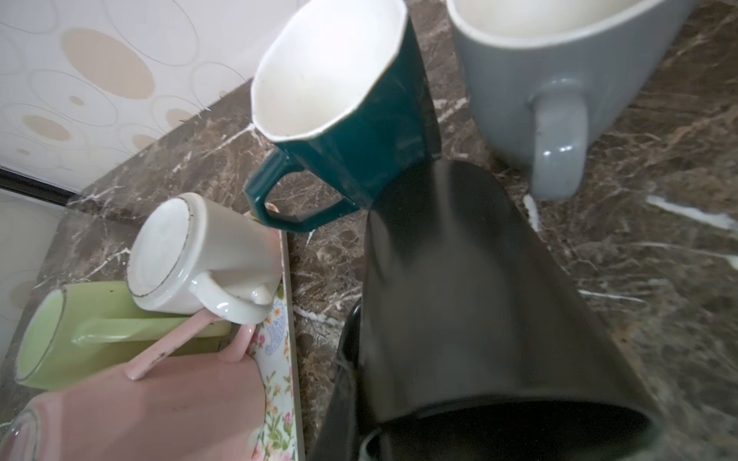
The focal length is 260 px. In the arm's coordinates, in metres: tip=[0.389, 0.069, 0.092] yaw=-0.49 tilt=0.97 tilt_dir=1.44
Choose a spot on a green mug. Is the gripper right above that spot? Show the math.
Green mug: at (88, 330)
Where the gripper would land: (427, 366)
Offset right in the picture ~ -0.196 m
Offset up in the picture ~ 0.018 m
Picture right, in the arm's axes = (cos(yaw), sin(yaw)) = (cos(-0.49), sin(-0.49)) = (0.882, -0.471)
Picture up, in the arm's axes = (-sin(yaw), cos(yaw)) = (0.471, 0.882)
Move = offset right * picture right + offset up * picture up = -0.196 * (0.882, -0.471) + 0.018 * (0.471, 0.882) = (-0.164, 0.108) m
New position = tip + move = (0.389, 0.069) + (-0.164, 0.108) = (0.225, 0.177) m
Length of the move = sqrt((-0.164)**2 + 0.108**2) = 0.196 m
Lined up (within 0.02 m)? 0.196 >= 0.02, so no
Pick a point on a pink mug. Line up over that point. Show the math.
Pink mug: at (188, 413)
Where the gripper would land: (427, 366)
Offset right in the picture ~ -0.134 m
Offset up in the picture ~ -0.026 m
Picture right, in the arm's axes = (cos(yaw), sin(yaw)) = (cos(-0.49), sin(-0.49)) = (0.882, -0.471)
Picture up, in the arm's axes = (-sin(yaw), cos(yaw)) = (0.471, 0.882)
Move = offset right * picture right + offset up * picture up = -0.134 * (0.882, -0.471) + (-0.026) * (0.471, 0.882) = (-0.130, 0.040) m
New position = tip + move = (0.389, 0.069) + (-0.130, 0.040) = (0.259, 0.109) m
Length of the move = sqrt((-0.130)**2 + 0.040**2) = 0.136 m
Lined up before the move (within 0.02 m)? 0.136 >= 0.02, so no
